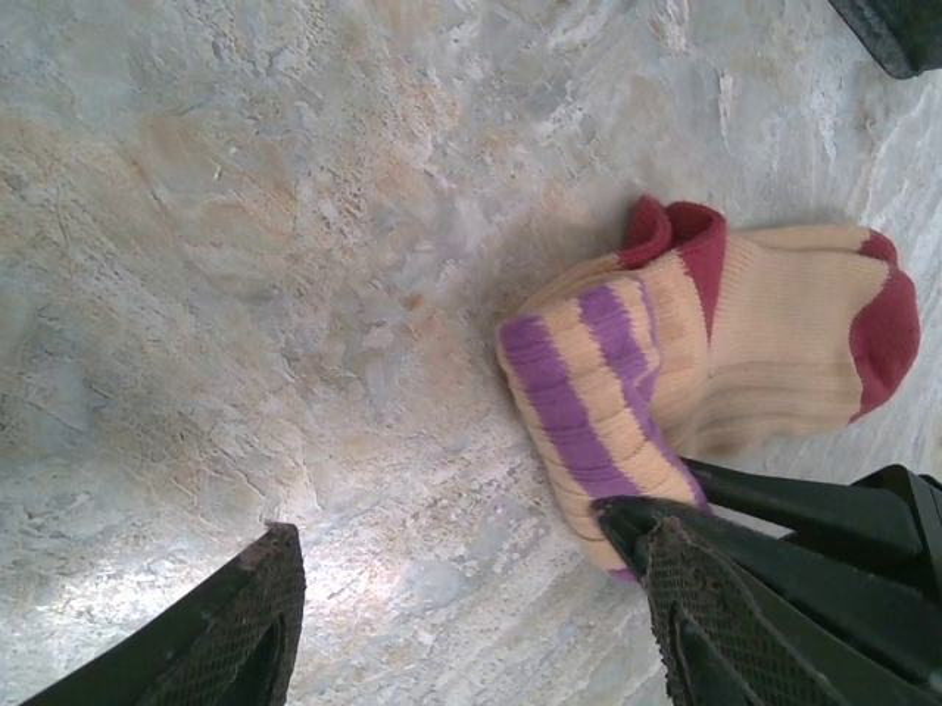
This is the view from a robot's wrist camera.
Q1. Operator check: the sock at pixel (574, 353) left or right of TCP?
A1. Right.

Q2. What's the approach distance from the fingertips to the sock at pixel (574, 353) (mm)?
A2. Roughly 54mm.

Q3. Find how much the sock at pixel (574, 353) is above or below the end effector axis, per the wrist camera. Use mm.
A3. 10mm up.

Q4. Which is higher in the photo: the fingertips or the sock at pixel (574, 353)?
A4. The sock at pixel (574, 353).

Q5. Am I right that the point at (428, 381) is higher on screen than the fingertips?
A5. Yes.

